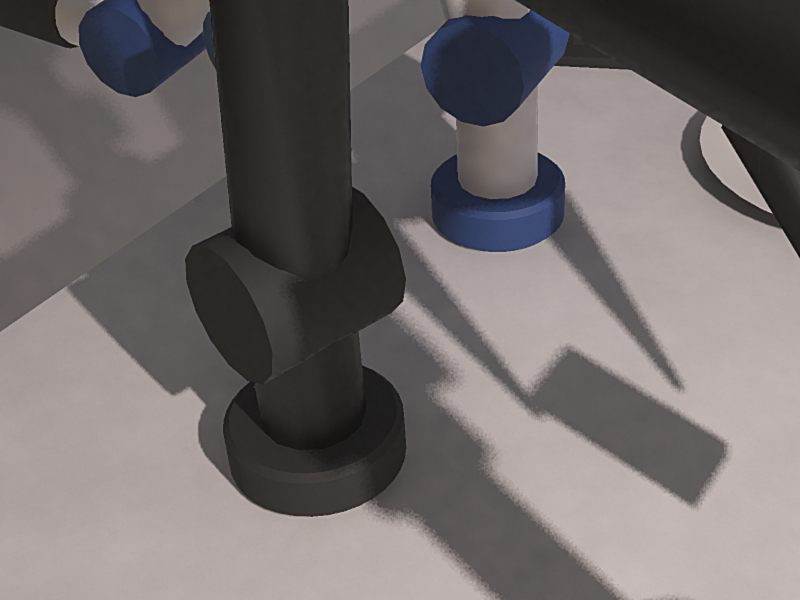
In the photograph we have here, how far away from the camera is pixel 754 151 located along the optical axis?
1.712ft

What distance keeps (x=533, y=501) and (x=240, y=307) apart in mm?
211

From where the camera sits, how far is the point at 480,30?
840 millimetres

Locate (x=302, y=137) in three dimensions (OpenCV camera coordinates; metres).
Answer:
(-0.045, -0.076, 0.606)

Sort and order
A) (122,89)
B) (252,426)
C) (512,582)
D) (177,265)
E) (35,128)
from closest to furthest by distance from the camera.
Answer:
(512,582) → (252,426) → (177,265) → (122,89) → (35,128)

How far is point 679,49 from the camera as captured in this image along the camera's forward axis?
0.364 m

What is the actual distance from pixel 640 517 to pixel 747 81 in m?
0.427

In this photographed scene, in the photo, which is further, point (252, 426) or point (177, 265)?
point (177, 265)

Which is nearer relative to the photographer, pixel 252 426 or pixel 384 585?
pixel 384 585

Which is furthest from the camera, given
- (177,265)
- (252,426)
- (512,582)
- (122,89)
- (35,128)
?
(35,128)

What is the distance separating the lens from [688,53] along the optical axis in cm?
36.2

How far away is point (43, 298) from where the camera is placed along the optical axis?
2.485 metres

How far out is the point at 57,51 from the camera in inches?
130.26

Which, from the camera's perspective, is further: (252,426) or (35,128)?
(35,128)

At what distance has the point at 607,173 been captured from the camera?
39.98 inches

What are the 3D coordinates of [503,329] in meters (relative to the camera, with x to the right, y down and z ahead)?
(0.069, 0.020, 0.872)

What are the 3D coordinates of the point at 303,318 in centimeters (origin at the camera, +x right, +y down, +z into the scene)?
(-4.9, 0.9, 66.5)

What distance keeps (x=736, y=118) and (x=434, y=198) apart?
1.942 ft

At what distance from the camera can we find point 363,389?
754mm

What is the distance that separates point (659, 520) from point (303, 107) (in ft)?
1.037

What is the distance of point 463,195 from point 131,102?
2.277 m

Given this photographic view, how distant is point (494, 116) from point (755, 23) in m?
0.533

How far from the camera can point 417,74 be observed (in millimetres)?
1160
